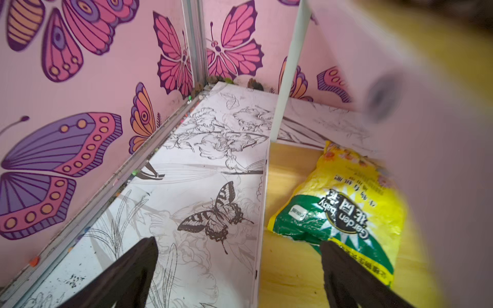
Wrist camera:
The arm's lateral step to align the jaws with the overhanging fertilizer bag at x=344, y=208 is 10.0 cm right.
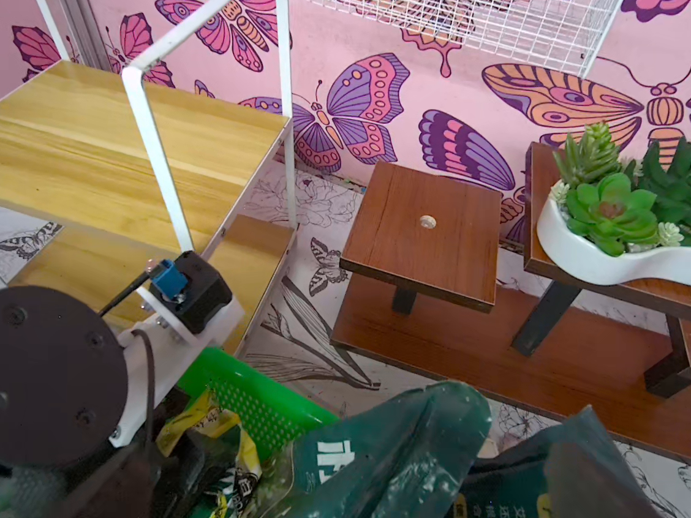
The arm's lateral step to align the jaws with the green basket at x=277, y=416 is 7.2 cm left.
